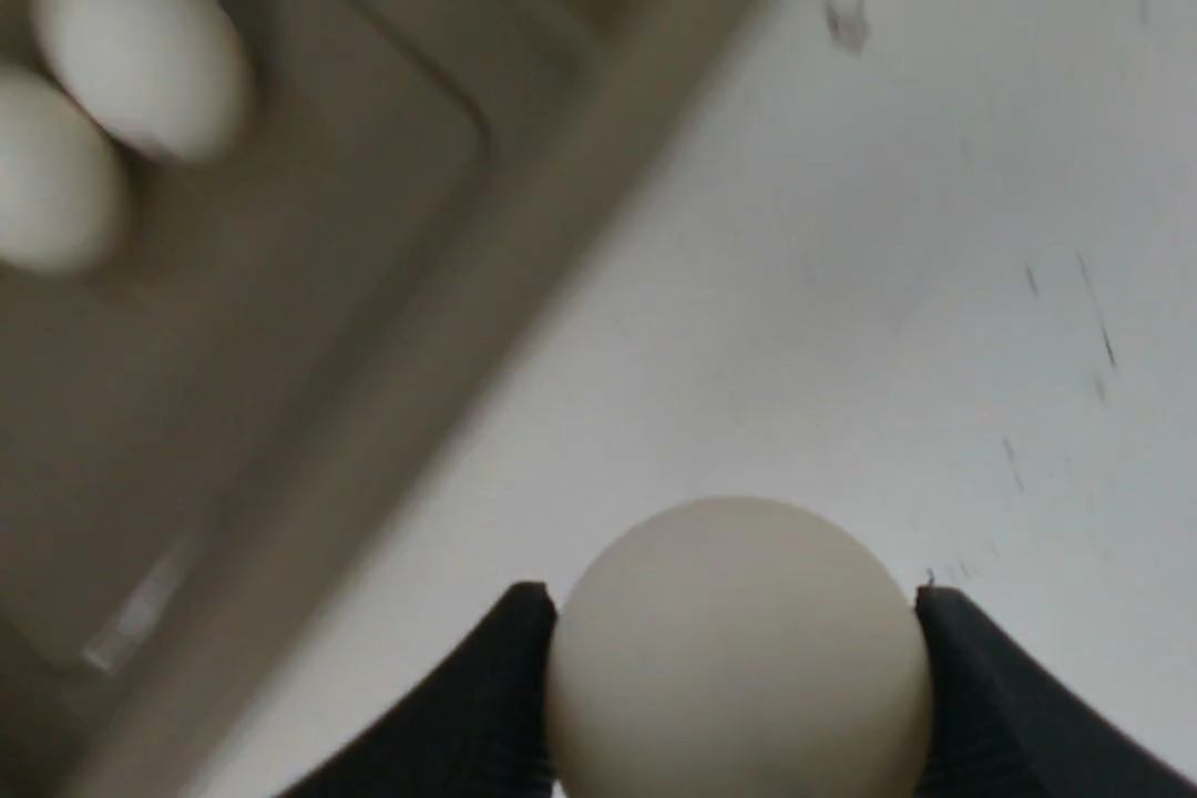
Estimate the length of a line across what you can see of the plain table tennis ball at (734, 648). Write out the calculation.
Real span ≈ 3.7 cm
Endpoints: (551, 648), (923, 648)
Span in pixels = 923 − 551 = 372 px
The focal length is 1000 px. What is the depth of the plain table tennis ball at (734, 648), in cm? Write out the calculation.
Depth = focal length × real span ÷ span in pixels = 1000 × 3.7 ÷ 372 = 9.9 cm
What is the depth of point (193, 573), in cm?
24.7
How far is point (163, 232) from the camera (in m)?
0.257
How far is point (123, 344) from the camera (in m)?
0.255
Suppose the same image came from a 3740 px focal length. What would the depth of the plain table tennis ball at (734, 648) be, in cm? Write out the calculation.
Depth = focal length × real span ÷ span in pixels = 3740 × 3.7 ÷ 372 = 37.2 cm
